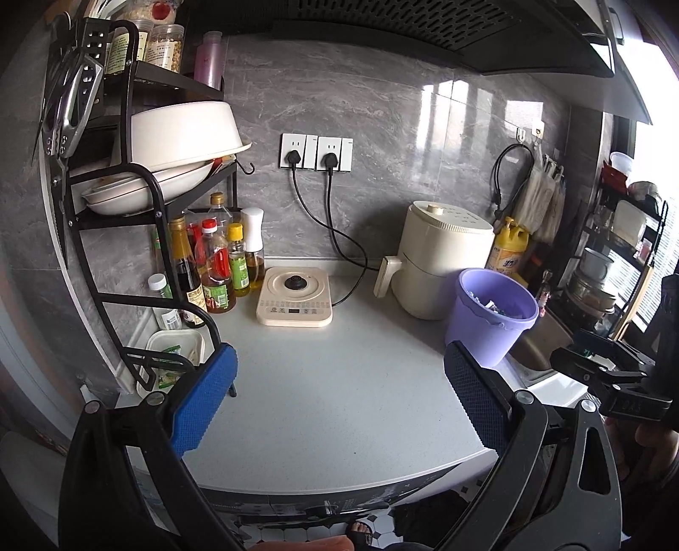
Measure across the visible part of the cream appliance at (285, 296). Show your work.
Physical size ~ 16.9 cm
Opposite edges: (259, 296), (330, 297)
Apparent size = sqrt((330 - 259)**2 + (297 - 296)**2) = 71 px
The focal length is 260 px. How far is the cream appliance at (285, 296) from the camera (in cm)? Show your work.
Depth = focal length * physical size / apparent size = 260 * 16.9 / 71 = 61.9 cm
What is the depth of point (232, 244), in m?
0.566
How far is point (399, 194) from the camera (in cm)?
68.2
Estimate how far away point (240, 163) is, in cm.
57.2
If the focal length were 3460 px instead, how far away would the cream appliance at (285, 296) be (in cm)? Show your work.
Depth = focal length * physical size / apparent size = 3460 * 16.9 / 71 = 823.6 cm
